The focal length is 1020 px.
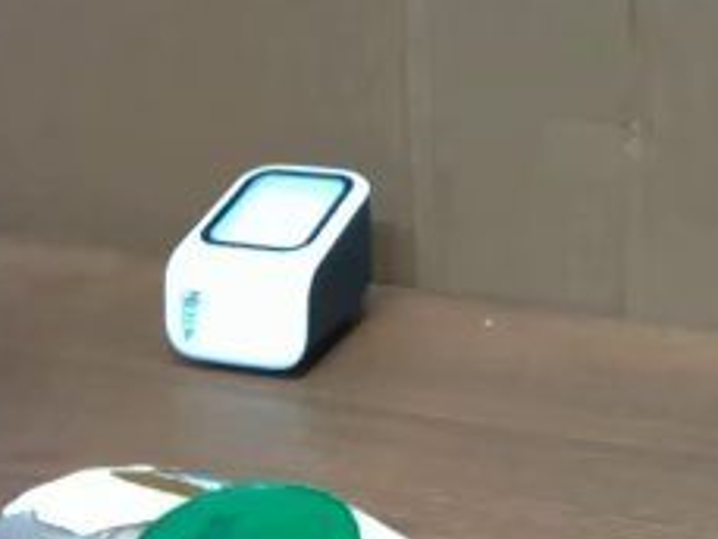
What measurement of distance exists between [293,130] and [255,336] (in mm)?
189

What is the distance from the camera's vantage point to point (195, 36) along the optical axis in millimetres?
739

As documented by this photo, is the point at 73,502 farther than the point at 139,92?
No

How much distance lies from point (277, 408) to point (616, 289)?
0.755 ft

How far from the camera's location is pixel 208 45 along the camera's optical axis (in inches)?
28.92

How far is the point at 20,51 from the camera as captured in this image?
826mm

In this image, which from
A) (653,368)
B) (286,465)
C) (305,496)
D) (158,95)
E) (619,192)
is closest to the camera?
(305,496)

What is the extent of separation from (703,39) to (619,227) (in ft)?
0.412

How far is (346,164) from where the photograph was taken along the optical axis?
709 mm

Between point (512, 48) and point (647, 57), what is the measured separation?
84mm

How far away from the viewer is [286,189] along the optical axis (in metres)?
0.645

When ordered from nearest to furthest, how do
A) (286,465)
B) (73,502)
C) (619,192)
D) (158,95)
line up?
(73,502) < (286,465) < (619,192) < (158,95)

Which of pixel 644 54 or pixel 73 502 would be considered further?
pixel 644 54

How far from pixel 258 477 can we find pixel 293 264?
0.133 metres

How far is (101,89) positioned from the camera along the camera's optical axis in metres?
0.797

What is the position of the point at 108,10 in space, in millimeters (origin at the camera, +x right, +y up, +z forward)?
(-169, 179, 769)

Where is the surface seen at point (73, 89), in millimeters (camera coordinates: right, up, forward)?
(-203, 130, 811)

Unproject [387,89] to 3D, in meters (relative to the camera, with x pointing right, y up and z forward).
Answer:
(0.021, 0.116, 0.676)

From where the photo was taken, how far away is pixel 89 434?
551mm

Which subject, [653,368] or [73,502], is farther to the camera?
[653,368]

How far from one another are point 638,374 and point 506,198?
15.5 cm

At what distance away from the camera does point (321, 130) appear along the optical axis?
711mm

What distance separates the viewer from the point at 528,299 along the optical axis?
0.672m
